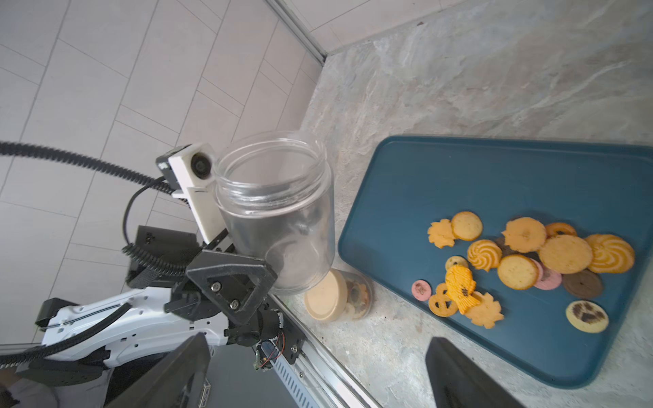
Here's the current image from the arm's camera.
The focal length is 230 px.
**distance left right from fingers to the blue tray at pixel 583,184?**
Close to 33.0 cm right.

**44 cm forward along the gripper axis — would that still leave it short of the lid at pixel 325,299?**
No.

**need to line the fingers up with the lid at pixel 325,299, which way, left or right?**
Hmm, right.

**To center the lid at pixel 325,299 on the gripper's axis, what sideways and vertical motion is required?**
The gripper should go 1.3 cm right and 19.8 cm down.

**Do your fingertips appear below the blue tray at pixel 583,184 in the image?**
Yes.

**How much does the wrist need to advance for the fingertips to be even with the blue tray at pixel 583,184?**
Approximately 21.1 cm.

